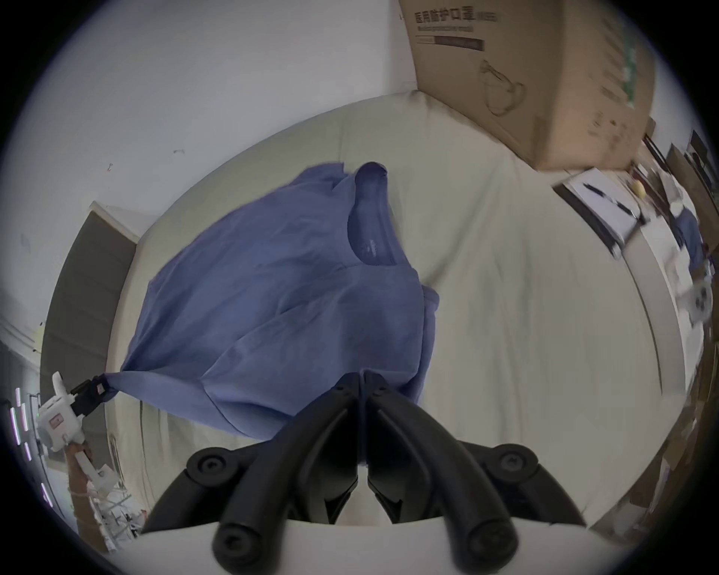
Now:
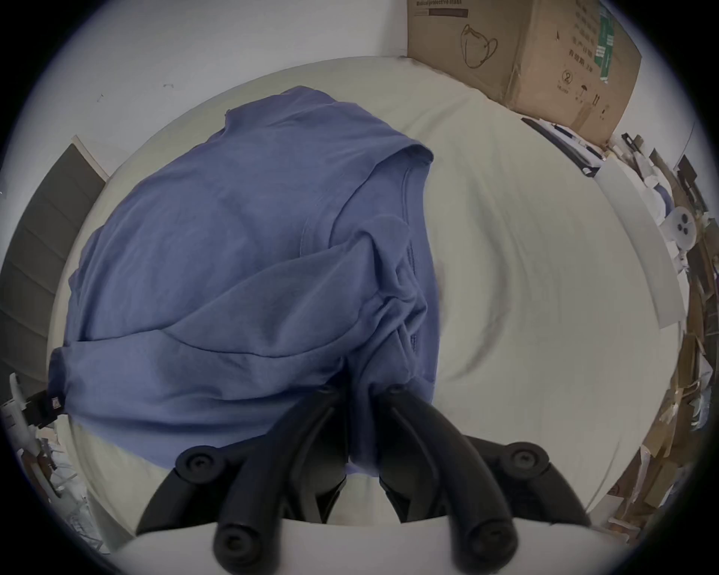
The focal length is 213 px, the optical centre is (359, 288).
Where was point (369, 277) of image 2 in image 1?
hidden
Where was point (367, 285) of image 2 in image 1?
hidden
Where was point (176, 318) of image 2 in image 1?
hidden
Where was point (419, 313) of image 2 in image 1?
hidden
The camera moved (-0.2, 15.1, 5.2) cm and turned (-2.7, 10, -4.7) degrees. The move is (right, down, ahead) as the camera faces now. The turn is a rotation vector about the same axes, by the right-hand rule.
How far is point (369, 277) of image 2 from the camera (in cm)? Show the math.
In image 1: hidden, so can't triangulate
Estimated depth: about 11.1 cm
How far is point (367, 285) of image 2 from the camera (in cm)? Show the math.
In image 1: hidden, so can't triangulate
Estimated depth: about 11.1 cm
